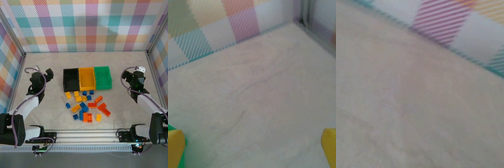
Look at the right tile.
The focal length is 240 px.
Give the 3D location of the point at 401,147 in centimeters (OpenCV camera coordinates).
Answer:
(-2.3, 7.9, 29.6)

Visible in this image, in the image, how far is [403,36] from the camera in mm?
442

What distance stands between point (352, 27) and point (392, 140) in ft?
0.70

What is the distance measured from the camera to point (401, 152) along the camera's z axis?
29.3 centimetres

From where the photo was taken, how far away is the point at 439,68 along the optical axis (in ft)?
1.39

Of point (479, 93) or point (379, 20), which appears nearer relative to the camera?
point (479, 93)

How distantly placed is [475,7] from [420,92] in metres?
0.19

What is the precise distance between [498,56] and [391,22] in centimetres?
21.9

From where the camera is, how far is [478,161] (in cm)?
32.9

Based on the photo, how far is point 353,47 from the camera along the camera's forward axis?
37.6 centimetres

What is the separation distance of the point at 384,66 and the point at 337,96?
0.10m

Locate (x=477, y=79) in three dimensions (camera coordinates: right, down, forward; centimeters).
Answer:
(10.3, -0.8, 44.5)

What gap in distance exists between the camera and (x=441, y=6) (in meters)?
0.45

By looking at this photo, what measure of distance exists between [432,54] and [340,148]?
9.64 inches

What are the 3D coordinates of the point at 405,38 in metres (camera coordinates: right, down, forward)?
(-0.027, -0.083, 0.441)

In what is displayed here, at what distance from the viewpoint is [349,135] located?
279 mm

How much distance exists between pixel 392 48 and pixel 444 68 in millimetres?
96

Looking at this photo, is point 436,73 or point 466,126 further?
point 436,73

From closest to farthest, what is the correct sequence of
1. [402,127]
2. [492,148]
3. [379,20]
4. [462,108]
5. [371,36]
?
[402,127]
[492,148]
[462,108]
[371,36]
[379,20]

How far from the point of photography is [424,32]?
0.49 metres

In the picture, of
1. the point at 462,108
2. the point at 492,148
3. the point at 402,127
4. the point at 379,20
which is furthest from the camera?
the point at 379,20

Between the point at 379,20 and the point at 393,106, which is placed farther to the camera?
the point at 379,20

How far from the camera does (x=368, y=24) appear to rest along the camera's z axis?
0.43m
